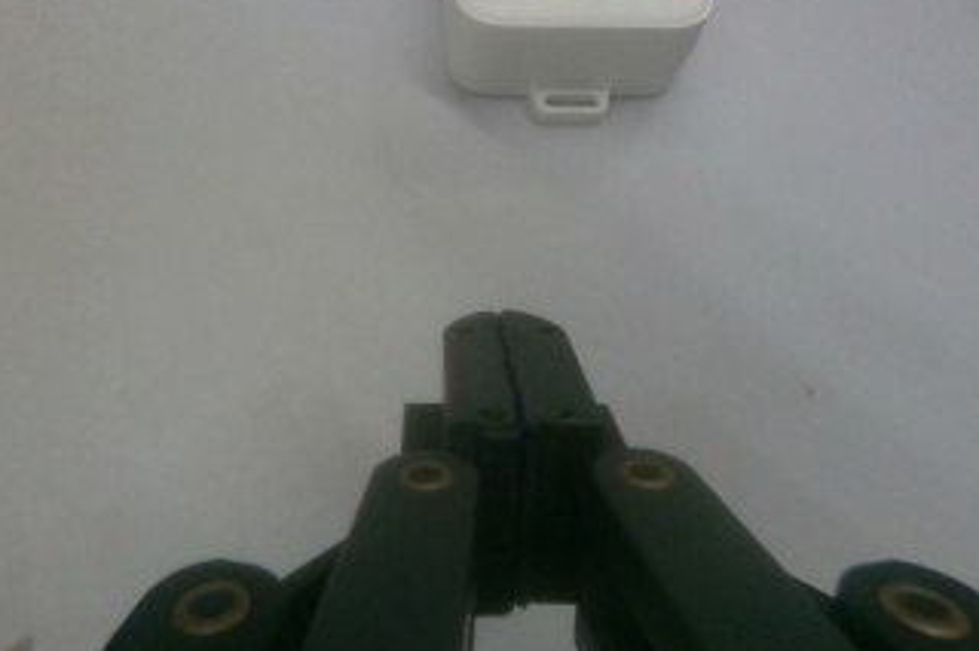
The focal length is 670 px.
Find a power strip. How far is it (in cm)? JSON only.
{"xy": [573, 25], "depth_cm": 17.2}
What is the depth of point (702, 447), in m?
0.161
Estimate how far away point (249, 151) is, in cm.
18.4
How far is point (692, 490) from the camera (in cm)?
7.0
